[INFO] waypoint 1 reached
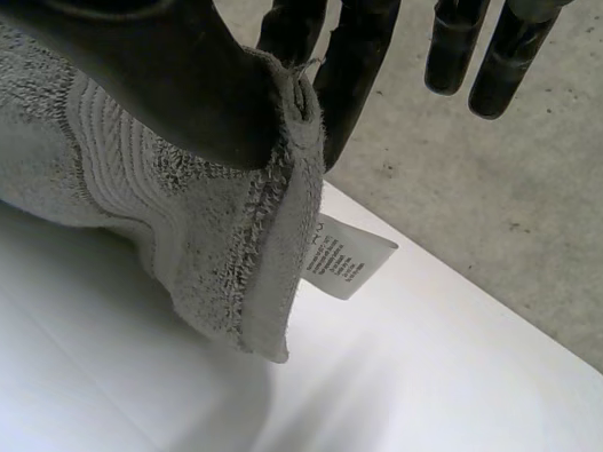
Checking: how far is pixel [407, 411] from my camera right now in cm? 36.4 centimetres.
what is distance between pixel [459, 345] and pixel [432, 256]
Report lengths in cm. 21.9 centimetres.
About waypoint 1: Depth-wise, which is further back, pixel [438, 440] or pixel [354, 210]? Pixel [354, 210].
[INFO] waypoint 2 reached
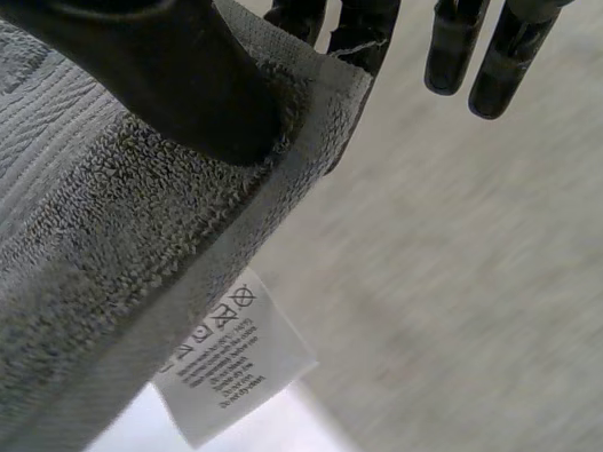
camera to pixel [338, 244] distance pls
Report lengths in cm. 62.4 centimetres.
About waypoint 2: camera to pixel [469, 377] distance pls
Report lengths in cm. 56.7 centimetres.
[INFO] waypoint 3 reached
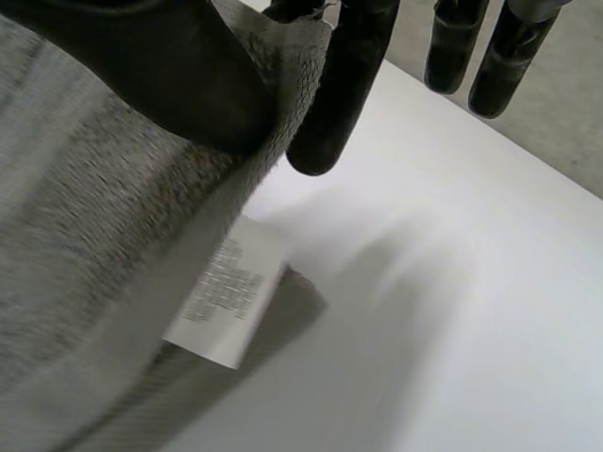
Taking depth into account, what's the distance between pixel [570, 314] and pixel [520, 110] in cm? 33.3 centimetres.
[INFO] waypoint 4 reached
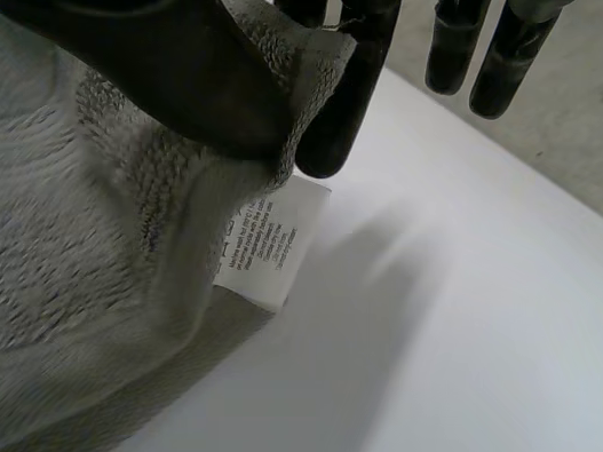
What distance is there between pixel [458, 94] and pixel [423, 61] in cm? 6.0 centimetres.
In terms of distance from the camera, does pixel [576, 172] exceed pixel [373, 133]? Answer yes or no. Yes.
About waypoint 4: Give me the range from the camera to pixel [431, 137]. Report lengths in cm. 42.6 centimetres.
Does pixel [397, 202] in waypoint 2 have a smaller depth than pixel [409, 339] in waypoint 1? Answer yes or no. No.
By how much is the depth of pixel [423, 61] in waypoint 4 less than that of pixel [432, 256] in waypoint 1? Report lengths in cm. 14.9 centimetres.
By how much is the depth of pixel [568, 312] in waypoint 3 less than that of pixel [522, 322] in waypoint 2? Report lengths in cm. 26.5 centimetres.
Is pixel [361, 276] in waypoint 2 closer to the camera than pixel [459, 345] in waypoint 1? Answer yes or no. No.
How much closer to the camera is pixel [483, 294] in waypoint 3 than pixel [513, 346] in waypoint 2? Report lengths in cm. 28.9 centimetres.
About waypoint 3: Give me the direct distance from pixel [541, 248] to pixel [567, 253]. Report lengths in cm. 2.9 centimetres.
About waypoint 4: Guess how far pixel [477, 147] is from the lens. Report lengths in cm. 47.5 centimetres.
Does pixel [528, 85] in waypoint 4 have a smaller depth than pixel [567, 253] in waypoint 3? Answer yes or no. No.
